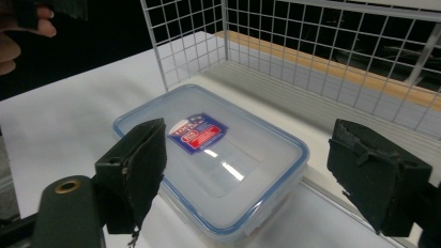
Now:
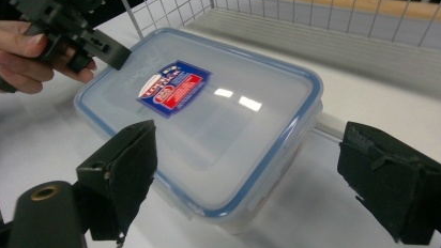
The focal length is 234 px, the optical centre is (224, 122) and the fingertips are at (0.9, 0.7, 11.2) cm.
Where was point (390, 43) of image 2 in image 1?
[370, 115]
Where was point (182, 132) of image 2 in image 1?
[202, 167]
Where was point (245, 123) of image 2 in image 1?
[251, 169]
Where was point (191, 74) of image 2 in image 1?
[212, 125]
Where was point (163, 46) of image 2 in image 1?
[191, 98]
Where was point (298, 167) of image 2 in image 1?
[285, 211]
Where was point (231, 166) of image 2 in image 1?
[235, 200]
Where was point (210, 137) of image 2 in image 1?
[223, 175]
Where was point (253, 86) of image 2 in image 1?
[259, 143]
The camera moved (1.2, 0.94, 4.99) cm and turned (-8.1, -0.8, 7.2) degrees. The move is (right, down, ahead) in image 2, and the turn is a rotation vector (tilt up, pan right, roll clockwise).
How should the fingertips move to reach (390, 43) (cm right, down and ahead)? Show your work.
Match in image 1: (370, 115)
Lens distortion: small
Corrected for the turn = (370, 115) rotated by (8.1, 0.8, -7.2) degrees = (373, 62)
Shift in y = 62 − 43 = 19 px
Pixels from centre = 62 − 122 = -60 px
Depth = (focal length × move down − pixels from centre × move ahead) ÷ shift = (234 × 0.94 − (-60) × 4.99) ÷ 19 = (219.96 − (-299.4)) ÷ 19 = 519.36 ÷ 19 = 27.3 cm
Right of the camera ≈ 19.6 cm
Down from the camera ≈ -9.4 cm
Offset = (right, down, depth) − fingertips = (19.6, -9.4, 27.3) − (0.9, 0.7, 11.2) = (18.7, -10.1, 16.1) cm
Would closing now pinch that exact spot? no
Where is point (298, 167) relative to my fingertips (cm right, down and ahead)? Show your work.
Match in image 1: (285, 211)
Lens distortion: small
Corrected for the turn = (285, 211) rotated by (8.1, 0.8, -7.2) degrees = (294, 167)
Shift in x = 294 − 298 = -4 px, too small to triangulate
Estimated depth ≈ 20.2 cm
Right of the camera = (x − centre x) × depth ÷ focal length = (298 − 224) × 20.2 ÷ 234 = 6.4 cm
Down from the camera = (y − centre y) × depth ÷ focal length = (167 − 122) × 20.2 ÷ 234 = 3.9 cm
Offset = (right, down, depth) − fingertips = (6.4, 3.9, 20.2) − (0.9, 0.7, 11.2) = (5.5, 3.2, 9.0) cm
Would closing now pinch that exact spot? no
